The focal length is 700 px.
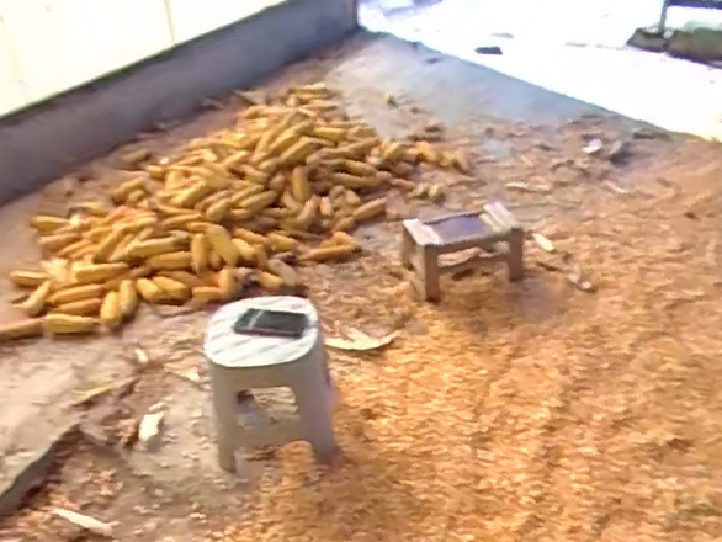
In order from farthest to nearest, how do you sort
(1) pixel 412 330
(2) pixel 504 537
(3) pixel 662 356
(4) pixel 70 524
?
(1) pixel 412 330
(3) pixel 662 356
(4) pixel 70 524
(2) pixel 504 537

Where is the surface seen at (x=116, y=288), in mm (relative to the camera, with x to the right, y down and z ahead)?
(-909, 66, 2615)

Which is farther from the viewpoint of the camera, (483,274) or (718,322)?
(483,274)

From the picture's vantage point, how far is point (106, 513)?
176.9cm

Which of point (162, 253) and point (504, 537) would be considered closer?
point (504, 537)

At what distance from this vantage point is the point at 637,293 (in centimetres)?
234.8

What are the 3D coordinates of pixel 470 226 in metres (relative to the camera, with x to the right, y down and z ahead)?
(0.397, -0.164, 2.561)

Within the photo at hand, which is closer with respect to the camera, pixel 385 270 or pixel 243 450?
pixel 243 450

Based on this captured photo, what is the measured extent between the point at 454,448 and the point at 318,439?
35.8 centimetres

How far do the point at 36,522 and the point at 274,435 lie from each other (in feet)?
2.048

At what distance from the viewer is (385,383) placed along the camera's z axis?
208.3 cm

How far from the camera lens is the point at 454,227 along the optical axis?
2633 mm

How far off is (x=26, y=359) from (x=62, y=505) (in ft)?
2.235

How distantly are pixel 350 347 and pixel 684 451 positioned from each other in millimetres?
991

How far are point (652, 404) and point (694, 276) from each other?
732 millimetres

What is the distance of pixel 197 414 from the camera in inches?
78.21

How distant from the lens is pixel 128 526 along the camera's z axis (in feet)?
5.687

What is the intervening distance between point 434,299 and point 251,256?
2.263ft

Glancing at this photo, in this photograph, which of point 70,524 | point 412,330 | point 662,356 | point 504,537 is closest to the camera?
point 504,537

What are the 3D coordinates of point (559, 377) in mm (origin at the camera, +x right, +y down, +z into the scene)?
(569, 305, 2012)

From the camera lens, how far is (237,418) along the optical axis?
192.5cm

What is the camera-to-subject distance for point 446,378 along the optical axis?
205.5 centimetres

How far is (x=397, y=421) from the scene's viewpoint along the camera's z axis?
74.14 inches
